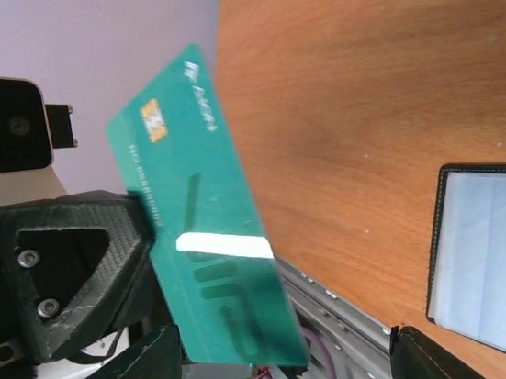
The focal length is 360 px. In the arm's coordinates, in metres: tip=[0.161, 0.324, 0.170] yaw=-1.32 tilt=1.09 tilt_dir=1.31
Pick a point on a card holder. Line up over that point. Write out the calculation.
Card holder: at (504, 282)
Spot straight below the gripper: (285, 345)
Gap right in the image ≈ -0.023 m (as if seen from straight overhead; perspective puts the point's pixel right of the landing spot)
Gap up in the image ≈ 0.000 m
Image right, in the arm's axes = (cos(yaw), sin(yaw)) = (cos(-1.32), sin(-1.32)) = (0.248, -0.969)
Image up, in the arm's axes = (-sin(yaw), cos(yaw)) = (0.969, 0.248)
Move = gap right × image right + gap up × image up = -0.023 × (0.248, -0.969) + 0.000 × (0.969, 0.248) = (-0.006, 0.022) m
Target = tip + move = (0.161, 0.324) + (-0.006, 0.022) = (0.155, 0.346) m
Distance to move = √((-0.006)² + 0.022²) = 0.023 m
Lined up before moving (within 0.02 m)? 0.023 ≥ 0.02, so no
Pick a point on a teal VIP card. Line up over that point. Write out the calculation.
Teal VIP card: at (176, 156)
Spot straight below the gripper: (285, 345)
Gap right in the image ≈ -0.020 m
Gap up in the image ≈ 0.052 m
Image right, in the arm's axes = (cos(yaw), sin(yaw)) = (cos(-1.32), sin(-1.32)) = (0.248, -0.969)
Image up, in the arm's axes = (-sin(yaw), cos(yaw)) = (0.969, 0.248)
Move = gap right × image right + gap up × image up = -0.020 × (0.248, -0.969) + 0.052 × (0.969, 0.248) = (0.045, 0.032) m
Target = tip + move = (0.161, 0.324) + (0.045, 0.032) = (0.206, 0.356) m
Distance to move = √(0.045² + 0.032²) = 0.055 m
Lined up before moving (within 0.02 m)? 0.055 ≥ 0.02, so no
